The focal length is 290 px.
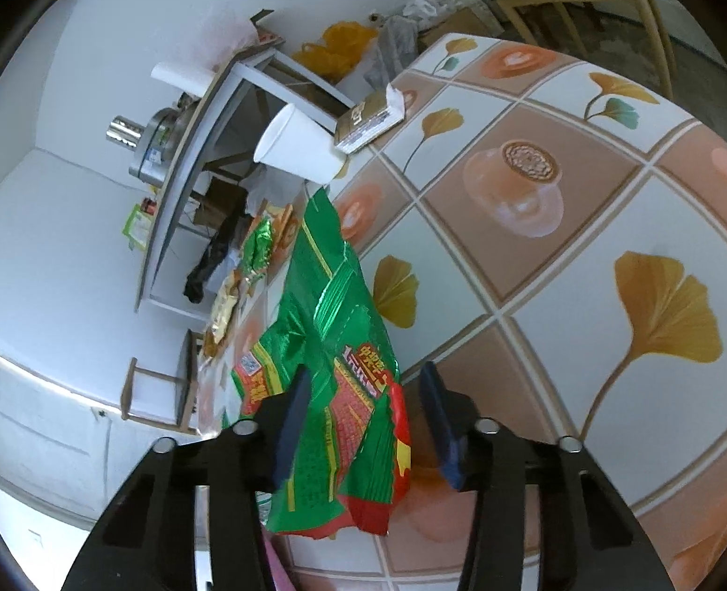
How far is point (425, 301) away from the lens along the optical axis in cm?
16.3

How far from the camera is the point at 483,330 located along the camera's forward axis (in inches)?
5.08

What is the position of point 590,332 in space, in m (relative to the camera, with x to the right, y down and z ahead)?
(0.091, 0.014, 0.089)

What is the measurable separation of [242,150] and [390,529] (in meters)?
1.99

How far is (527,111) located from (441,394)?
0.611ft

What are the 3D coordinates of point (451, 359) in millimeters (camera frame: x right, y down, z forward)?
(44, 32, 137)

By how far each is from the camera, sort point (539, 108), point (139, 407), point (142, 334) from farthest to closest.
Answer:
point (142, 334), point (139, 407), point (539, 108)

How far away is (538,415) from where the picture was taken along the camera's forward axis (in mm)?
94

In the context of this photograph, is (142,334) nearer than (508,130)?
No

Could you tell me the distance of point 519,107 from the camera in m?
0.15

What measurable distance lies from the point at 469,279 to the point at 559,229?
0.06 metres

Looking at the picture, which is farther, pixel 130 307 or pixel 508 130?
pixel 130 307

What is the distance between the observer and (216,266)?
120.3cm

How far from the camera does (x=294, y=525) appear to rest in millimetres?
107

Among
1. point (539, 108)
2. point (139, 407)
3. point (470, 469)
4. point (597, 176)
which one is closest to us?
point (470, 469)

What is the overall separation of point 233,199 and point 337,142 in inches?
69.61

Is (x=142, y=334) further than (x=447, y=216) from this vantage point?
Yes

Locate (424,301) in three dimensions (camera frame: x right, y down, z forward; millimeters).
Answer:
(35, 3, 163)

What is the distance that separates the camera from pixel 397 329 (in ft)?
0.56

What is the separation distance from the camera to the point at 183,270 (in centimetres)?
156.8

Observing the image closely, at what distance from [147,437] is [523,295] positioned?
6.992 feet

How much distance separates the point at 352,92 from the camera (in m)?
1.15

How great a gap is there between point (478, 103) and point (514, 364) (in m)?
0.20
